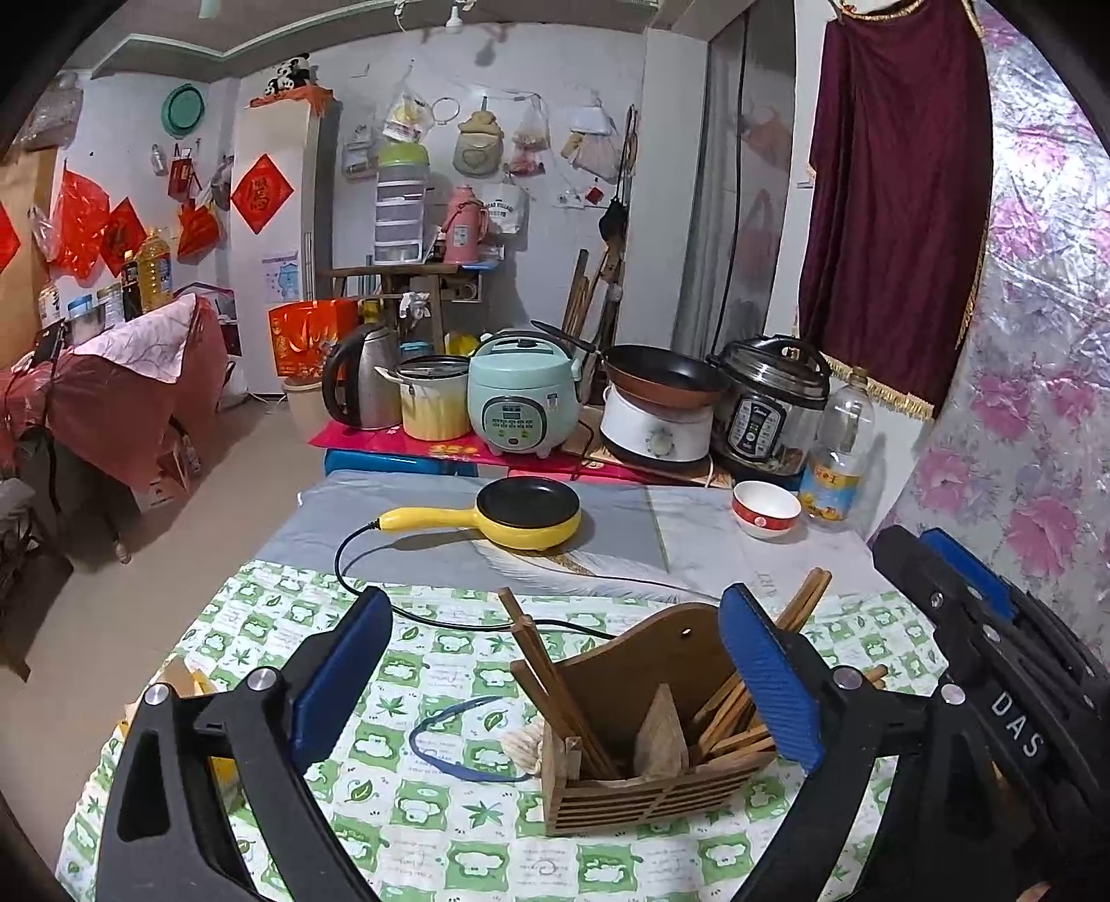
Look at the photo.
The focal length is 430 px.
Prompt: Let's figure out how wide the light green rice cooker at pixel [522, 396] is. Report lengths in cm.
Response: Approximately 20 centimeters

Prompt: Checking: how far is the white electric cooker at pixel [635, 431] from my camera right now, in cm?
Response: Approximately 77 centimeters

